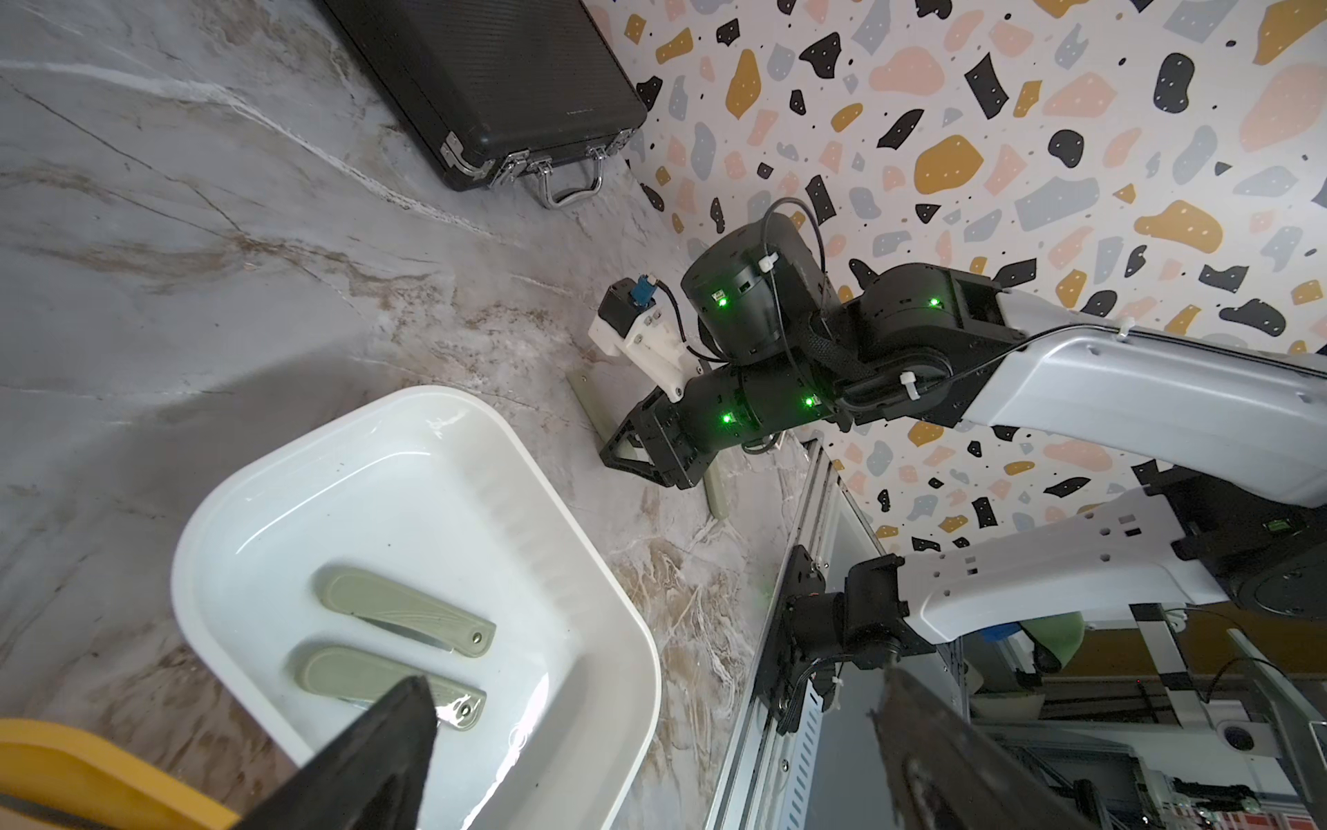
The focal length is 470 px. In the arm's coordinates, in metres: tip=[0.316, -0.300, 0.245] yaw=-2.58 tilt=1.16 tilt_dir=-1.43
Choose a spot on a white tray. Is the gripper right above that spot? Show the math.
White tray: pixel (412, 491)
Spot straight below the gripper: (352, 710)
Error right in the picture ≈ -0.001 m
Error up in the picture ≈ 0.113 m
Picture right, in the arm's axes = (cos(yaw), sin(yaw)) = (cos(-2.58), sin(-2.58)) = (-0.846, -0.533)
Picture up, in the arm's axes = (-sin(yaw), cos(yaw)) = (0.533, -0.846)
Move = error right * picture right + error up * picture up = -0.001 * (-0.846, -0.533) + 0.113 * (0.533, -0.846) = (0.061, -0.095) m
Target = tip + move = (0.316, -0.300) + (0.061, -0.095) = (0.377, -0.395) m
Distance to move = sqrt(0.061^2 + (-0.095)^2) = 0.113 m
Lined up (within 0.02 m)? 0.113 >= 0.02, so no
